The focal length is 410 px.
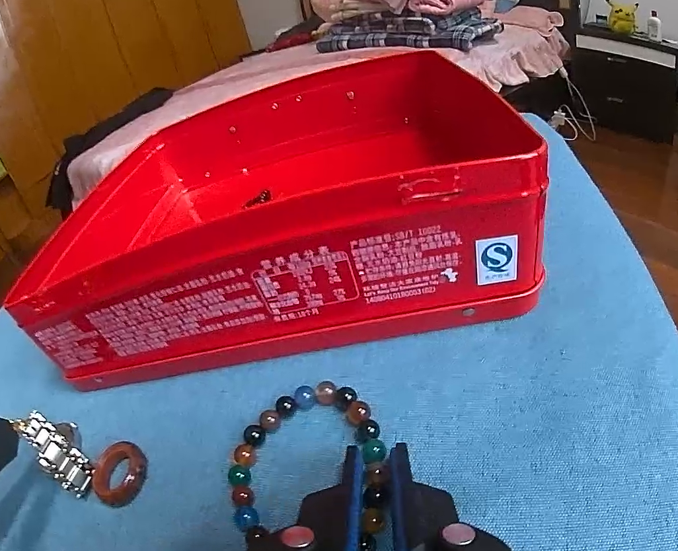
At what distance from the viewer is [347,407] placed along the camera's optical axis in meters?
0.133

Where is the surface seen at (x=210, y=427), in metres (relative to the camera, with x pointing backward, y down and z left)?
(-0.147, 0.058, 0.052)

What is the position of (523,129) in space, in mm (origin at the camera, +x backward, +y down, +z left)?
(-129, -55, -64)

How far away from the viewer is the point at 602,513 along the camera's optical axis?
0.273 feet

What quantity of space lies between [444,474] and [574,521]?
43 mm

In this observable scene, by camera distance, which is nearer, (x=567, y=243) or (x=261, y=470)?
(x=261, y=470)

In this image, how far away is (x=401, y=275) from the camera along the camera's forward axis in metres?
0.137

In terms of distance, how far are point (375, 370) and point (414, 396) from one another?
0.019 metres

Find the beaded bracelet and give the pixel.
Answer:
(308,465)

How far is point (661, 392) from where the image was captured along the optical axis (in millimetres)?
105

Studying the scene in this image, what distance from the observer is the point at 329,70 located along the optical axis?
0.291 meters

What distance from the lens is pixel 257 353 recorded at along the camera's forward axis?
0.534ft

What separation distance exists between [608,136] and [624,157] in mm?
229

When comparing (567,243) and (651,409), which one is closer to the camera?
(651,409)

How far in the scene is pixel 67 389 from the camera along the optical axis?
19.3 cm

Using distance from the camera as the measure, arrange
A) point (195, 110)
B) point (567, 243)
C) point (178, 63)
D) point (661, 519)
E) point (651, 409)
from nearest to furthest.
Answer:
point (661, 519) → point (651, 409) → point (567, 243) → point (195, 110) → point (178, 63)

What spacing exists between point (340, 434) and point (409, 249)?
66mm

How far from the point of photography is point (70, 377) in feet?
0.587
